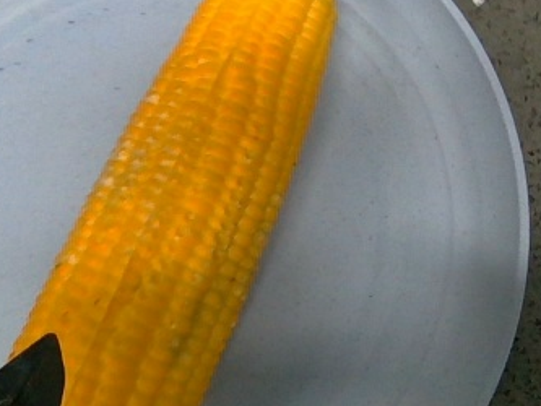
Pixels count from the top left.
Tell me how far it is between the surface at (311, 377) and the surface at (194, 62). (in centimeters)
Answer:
Roughly 9.7 centimeters in a straight line.
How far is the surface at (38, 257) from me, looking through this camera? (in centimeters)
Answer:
Roughly 20.5 centimeters.
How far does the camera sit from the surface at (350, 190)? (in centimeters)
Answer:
The depth is 20.5 centimeters.
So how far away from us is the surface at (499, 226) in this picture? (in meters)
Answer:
0.187 meters from the camera.
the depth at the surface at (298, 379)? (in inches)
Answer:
7.6 inches or so.
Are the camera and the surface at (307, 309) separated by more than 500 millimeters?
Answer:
no
